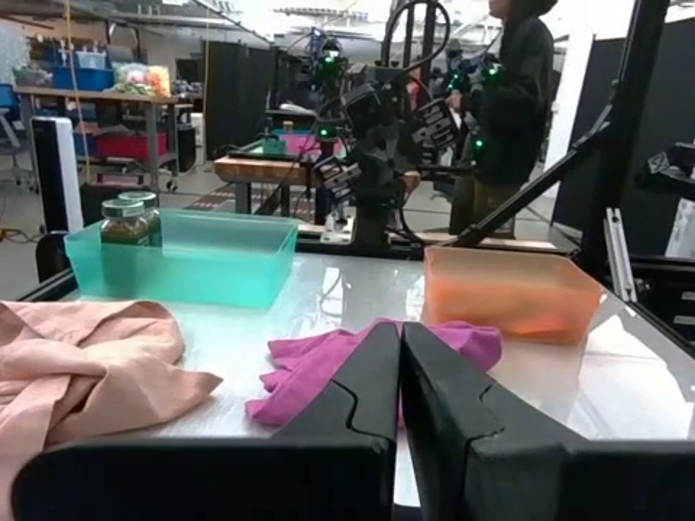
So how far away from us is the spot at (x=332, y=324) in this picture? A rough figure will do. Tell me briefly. The spot at (x=332, y=324) sits 53 centimeters from the camera.
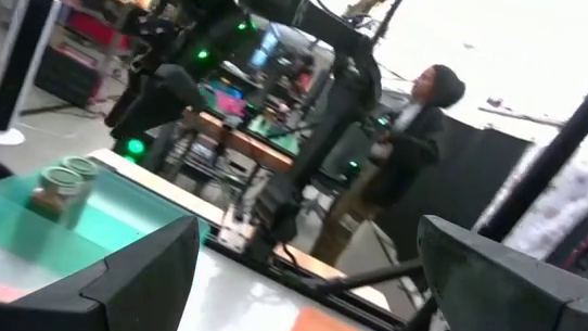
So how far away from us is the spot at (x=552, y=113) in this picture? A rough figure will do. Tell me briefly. The spot at (x=552, y=113) sits 367 centimeters from the camera.
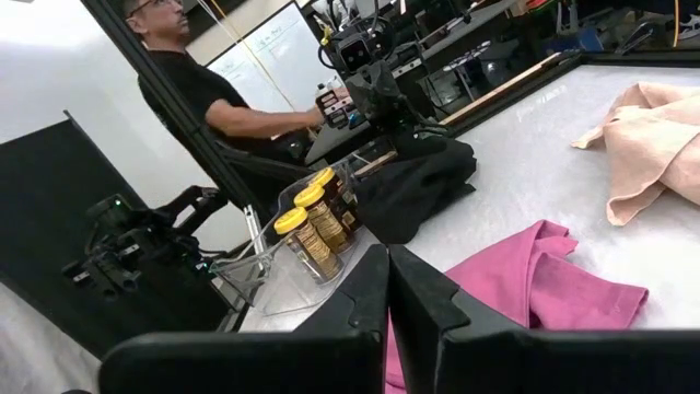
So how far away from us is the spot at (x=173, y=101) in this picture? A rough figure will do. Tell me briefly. The spot at (x=173, y=101) sits 71 centimeters from the camera.
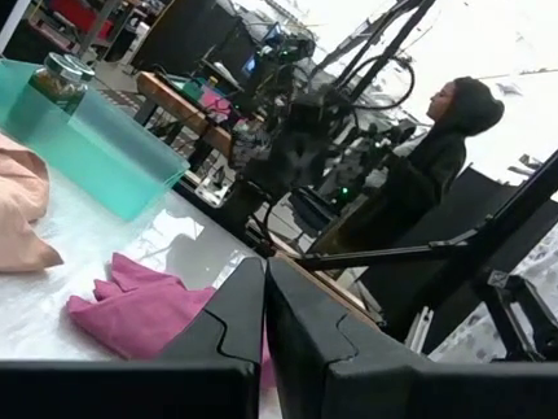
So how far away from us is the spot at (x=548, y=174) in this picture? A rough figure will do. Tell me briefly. The spot at (x=548, y=174) sits 72 centimeters from the camera.
